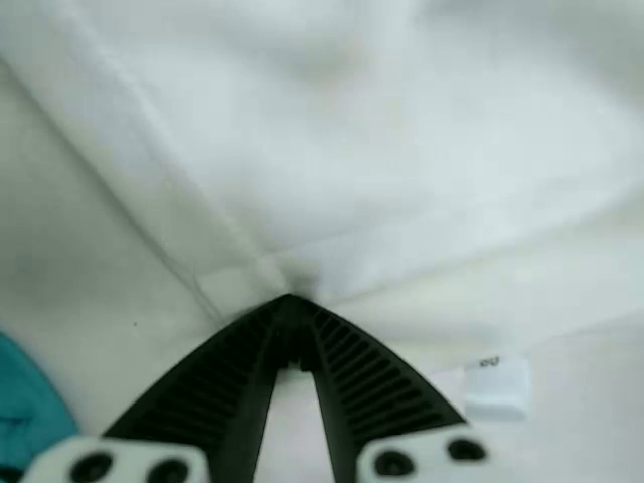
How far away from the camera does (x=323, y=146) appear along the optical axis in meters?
0.104

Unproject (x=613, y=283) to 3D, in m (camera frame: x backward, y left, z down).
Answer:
(-0.119, -0.076, 0.011)

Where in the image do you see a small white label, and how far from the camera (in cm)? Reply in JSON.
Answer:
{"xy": [493, 387], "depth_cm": 13.3}

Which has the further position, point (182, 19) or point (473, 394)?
point (473, 394)

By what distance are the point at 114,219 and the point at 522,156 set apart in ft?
0.315

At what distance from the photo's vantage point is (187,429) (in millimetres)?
81

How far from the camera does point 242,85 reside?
0.098 metres

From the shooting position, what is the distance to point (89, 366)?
124 millimetres

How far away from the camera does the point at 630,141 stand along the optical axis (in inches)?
4.14

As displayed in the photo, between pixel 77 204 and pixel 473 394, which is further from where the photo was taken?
pixel 473 394

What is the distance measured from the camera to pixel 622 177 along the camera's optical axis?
0.108 m

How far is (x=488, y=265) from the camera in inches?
4.69

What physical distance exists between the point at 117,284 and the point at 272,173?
47 mm

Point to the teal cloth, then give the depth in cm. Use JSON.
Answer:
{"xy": [25, 408], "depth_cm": 12.5}

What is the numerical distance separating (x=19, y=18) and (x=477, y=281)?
0.375 feet

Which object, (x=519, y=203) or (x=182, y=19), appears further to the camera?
(x=519, y=203)

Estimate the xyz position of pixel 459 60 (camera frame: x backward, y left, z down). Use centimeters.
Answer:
(-9.9, -3.0, -3.9)

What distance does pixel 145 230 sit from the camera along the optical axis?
0.106 m
